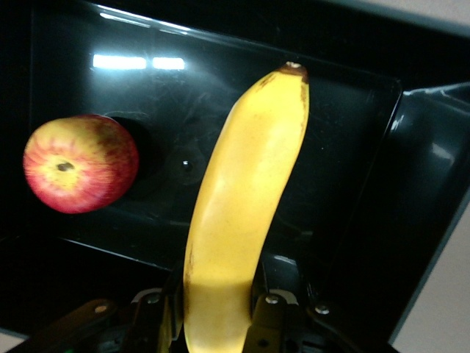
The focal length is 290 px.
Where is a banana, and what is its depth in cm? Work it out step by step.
Position in the image: (257, 148)
Edge pixels: (198, 195), (272, 216)
Span in the image = √((272 - 198)² + (216 - 195)²) = 77 px
Real span ≈ 3.4 cm
Depth = focal length × real span / span in the image = 290 × 3.4 / 77 = 12.8 cm
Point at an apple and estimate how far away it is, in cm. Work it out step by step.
Position in the image: (81, 158)
Edge pixels: (72, 117), (90, 210)
Span in the image = √((90 - 72)² + (210 - 117)²) = 95 px
Real span ≈ 6.6 cm
Depth = focal length × real span / span in the image = 290 × 6.6 / 95 = 20.1 cm
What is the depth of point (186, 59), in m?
0.225
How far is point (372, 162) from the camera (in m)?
0.230
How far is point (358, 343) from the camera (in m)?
0.092
